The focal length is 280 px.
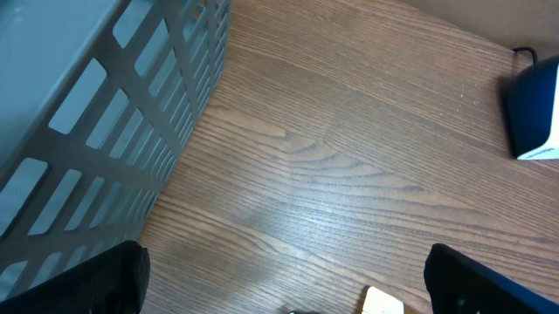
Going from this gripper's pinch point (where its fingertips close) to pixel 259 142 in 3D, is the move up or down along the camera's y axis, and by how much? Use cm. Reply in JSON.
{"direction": "up", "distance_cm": 5.2}

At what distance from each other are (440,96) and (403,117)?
68mm

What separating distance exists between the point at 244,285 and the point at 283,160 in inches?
5.72

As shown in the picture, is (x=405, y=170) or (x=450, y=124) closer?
(x=405, y=170)

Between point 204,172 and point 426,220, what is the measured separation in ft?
0.897

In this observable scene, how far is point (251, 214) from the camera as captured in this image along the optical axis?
1.049 feet

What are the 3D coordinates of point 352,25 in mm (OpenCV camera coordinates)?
(100, -184, 392)

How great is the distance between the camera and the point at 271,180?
0.331 m

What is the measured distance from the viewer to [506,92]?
40.1 centimetres

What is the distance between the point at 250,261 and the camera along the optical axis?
1.014 feet

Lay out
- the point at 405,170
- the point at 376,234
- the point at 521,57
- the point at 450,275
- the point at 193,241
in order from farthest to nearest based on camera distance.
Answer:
the point at 521,57, the point at 405,170, the point at 376,234, the point at 193,241, the point at 450,275

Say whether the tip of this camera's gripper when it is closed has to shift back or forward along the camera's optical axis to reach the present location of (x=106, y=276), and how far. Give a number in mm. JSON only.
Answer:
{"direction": "back", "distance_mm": 20}

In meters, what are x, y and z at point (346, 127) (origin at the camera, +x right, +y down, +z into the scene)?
(0.083, -0.038, 0.358)

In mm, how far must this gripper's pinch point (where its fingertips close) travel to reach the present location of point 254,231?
228

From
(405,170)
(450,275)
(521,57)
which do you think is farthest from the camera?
(521,57)

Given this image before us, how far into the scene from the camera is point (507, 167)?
378 mm

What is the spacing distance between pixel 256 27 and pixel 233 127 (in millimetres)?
142

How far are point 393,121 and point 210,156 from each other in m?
0.236

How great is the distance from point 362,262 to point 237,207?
0.517ft

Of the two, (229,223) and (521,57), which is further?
(521,57)

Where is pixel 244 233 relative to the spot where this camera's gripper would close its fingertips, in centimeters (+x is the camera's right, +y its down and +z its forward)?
(-3.8, 5.0, 21.9)

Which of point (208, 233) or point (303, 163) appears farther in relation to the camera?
point (303, 163)

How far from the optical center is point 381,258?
329mm

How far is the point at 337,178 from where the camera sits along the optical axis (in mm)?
342

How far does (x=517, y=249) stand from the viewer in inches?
13.97

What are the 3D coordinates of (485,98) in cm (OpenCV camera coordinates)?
(28.9, -8.4, 39.6)

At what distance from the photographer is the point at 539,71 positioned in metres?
0.342
